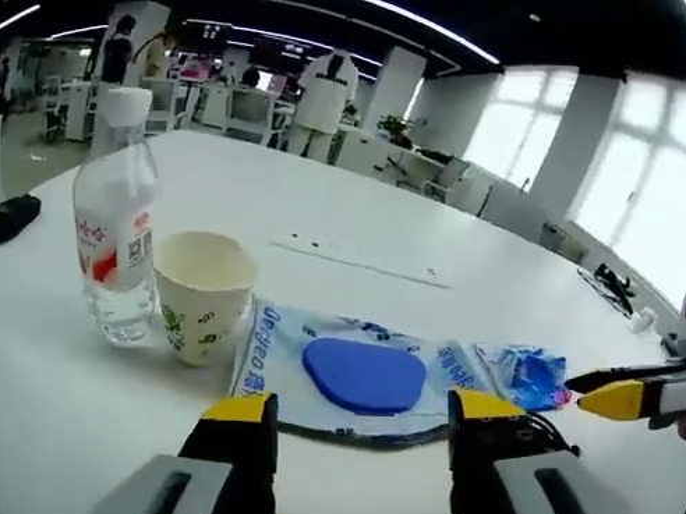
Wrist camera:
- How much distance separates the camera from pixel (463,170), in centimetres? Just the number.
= 286.2
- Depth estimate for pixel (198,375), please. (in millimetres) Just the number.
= 187
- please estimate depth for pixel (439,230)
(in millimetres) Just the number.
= 695
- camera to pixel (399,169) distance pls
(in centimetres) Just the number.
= 324.5
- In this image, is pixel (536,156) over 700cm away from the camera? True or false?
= false
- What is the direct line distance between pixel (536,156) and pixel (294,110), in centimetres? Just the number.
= 272.8
